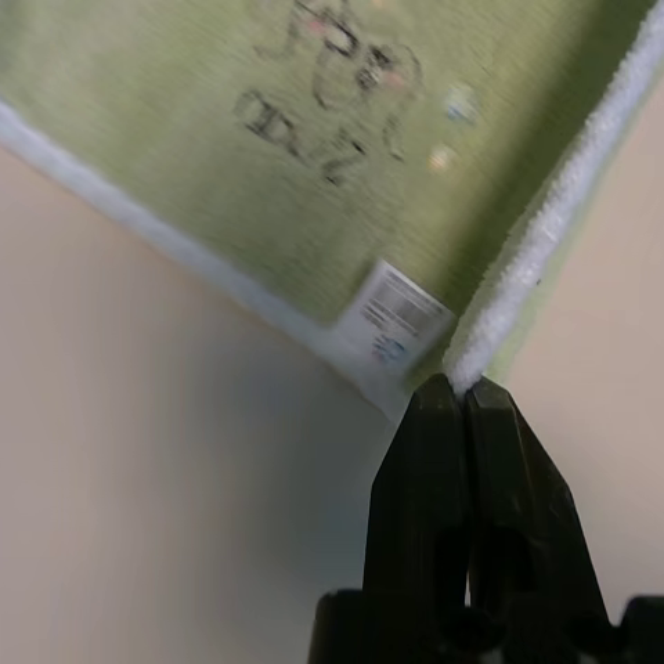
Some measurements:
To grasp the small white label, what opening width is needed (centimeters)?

Approximately 2.5 centimeters

